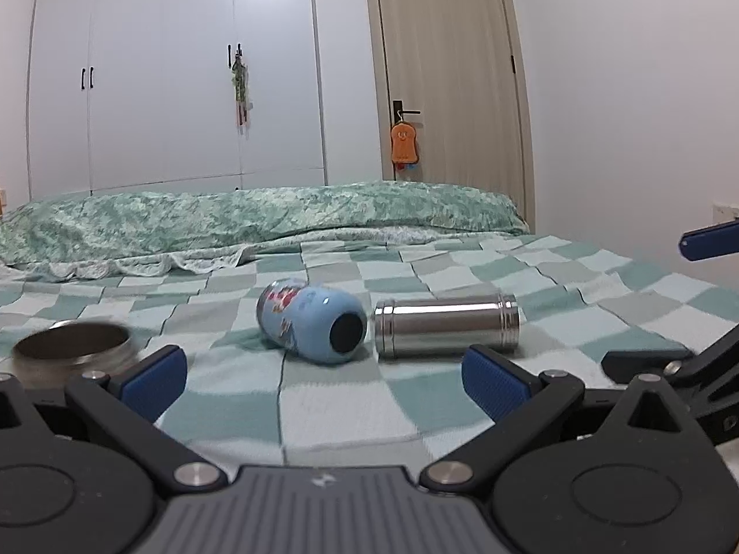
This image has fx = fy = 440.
To grab the steel cup at (446, 326) from the side while staying clear of the light blue cup at (313, 327), approach from its left or right side, camera's view?
right
Moving rightward in the image from the light blue cup at (313, 327), is the gripper heading away from or toward the steel cup at (446, 326)?
toward
